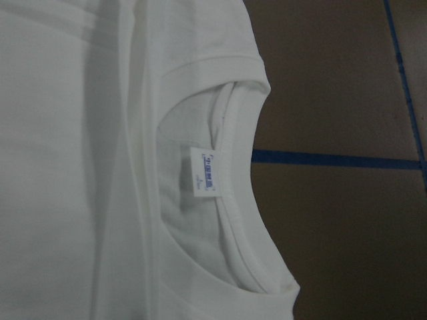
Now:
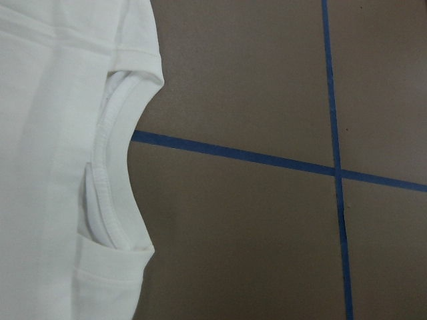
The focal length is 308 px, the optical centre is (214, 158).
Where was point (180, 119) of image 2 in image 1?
[289, 130]
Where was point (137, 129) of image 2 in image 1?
[253, 148]
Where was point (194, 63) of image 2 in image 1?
[289, 63]
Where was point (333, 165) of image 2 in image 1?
[418, 158]
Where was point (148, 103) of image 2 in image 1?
[257, 116]
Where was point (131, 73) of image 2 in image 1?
[237, 83]
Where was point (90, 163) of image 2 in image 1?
[221, 197]
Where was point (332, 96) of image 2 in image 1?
[406, 84]
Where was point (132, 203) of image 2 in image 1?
[266, 235]
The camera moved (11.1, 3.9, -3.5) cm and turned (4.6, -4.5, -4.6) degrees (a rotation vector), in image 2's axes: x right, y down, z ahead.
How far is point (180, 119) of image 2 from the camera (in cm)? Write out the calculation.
In image 1: (289, 130)
Lens distortion: small
With the camera's turn undone = (289, 130) rotated by (-4.6, 4.5, 4.6) degrees = (316, 162)
Disparity in x = 316 - 180 = 136 px
Pixels from centre = 316 - 214 = 102 px
Depth = (focal length × move right - pixels from centre × move ahead) / disparity = (308 × 11.1 - 102 × (-3.5)) / 136 = (3418.8 - (-357)) / 136 = 3775.8 / 136 = 27.8 cm
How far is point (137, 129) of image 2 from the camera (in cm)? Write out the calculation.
In image 1: (253, 148)
Lens distortion: small
With the camera's turn undone = (253, 148) rotated by (-4.6, 4.5, 4.6) degrees = (278, 177)
Disparity in x = 278 - 137 = 141 px
Pixels from centre = 278 - 214 = 64 px
Depth = (focal length × move right - pixels from centre × move ahead) / disparity = (308 × 11.1 - 64 × (-3.5)) / 141 = (3418.8 - (-224)) / 141 = 3642.8 / 141 = 25.8 cm
